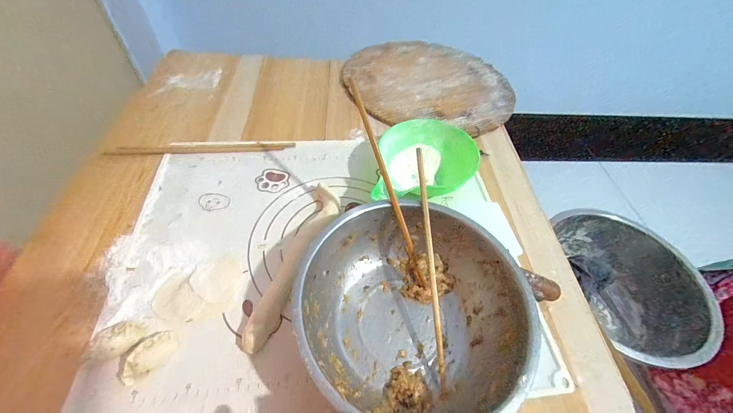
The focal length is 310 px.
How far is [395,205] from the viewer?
0.36m

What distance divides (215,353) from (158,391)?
0.06 m

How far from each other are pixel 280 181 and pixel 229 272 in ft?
0.51

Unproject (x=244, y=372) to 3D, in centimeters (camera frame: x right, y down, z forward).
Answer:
(-12.4, 16.9, 32.1)

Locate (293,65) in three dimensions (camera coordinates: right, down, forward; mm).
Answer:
(-161, -310, 691)

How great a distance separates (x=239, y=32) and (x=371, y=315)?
3.318 ft

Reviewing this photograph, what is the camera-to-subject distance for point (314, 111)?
59.5 centimetres

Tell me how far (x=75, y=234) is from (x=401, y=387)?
1.428ft

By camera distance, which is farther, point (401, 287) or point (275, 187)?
point (275, 187)

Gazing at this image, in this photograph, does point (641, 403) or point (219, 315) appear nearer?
point (219, 315)

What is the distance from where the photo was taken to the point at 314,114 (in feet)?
1.94

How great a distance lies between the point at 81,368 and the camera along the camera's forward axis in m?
0.30

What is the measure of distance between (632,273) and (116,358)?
83.8 centimetres

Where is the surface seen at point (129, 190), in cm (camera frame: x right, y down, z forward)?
(-33.5, -2.2, 44.5)

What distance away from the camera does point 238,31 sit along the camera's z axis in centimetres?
99.4

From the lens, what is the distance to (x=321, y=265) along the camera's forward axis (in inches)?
13.84

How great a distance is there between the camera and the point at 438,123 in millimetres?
500

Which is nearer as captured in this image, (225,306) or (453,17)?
(225,306)

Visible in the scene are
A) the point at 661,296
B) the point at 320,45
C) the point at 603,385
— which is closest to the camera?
the point at 603,385

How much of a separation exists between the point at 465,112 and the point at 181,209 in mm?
520

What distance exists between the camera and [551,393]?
1.087 ft

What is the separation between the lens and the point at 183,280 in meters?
0.37

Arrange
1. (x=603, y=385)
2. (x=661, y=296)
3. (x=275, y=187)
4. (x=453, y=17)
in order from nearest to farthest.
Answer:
1. (x=603, y=385)
2. (x=275, y=187)
3. (x=661, y=296)
4. (x=453, y=17)
